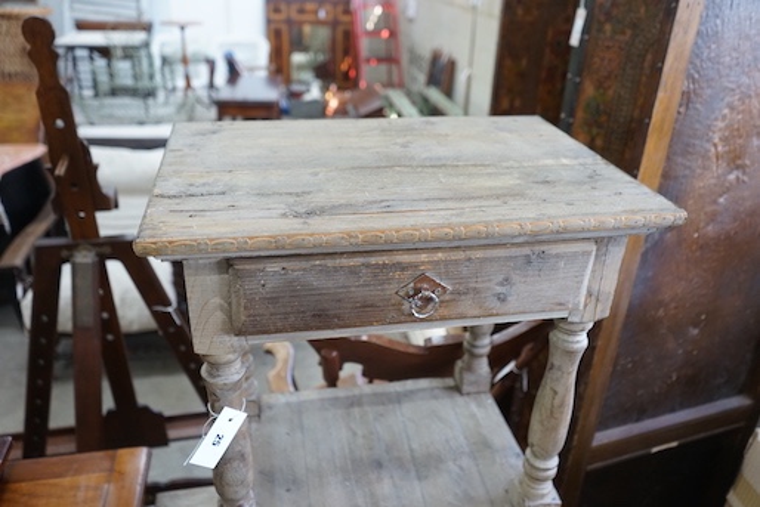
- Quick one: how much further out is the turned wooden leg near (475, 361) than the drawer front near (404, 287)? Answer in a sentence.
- From the camera, the turned wooden leg near (475, 361) is more distant than the drawer front near (404, 287) by 16.2 inches.
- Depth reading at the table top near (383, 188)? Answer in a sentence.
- Along the camera's viewing axis, the table top near (383, 188) is 38.9 inches out.
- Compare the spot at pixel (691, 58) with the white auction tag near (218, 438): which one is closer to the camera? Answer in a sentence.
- Between the spot at pixel (691, 58) and the white auction tag near (218, 438), the lens is nearest to the white auction tag near (218, 438).
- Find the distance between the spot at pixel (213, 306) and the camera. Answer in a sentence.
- The spot at pixel (213, 306) sits 37.2 inches from the camera.
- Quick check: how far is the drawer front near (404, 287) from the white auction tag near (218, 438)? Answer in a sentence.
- From the drawer front near (404, 287) to the white auction tag near (218, 438) it is 10.5 inches.
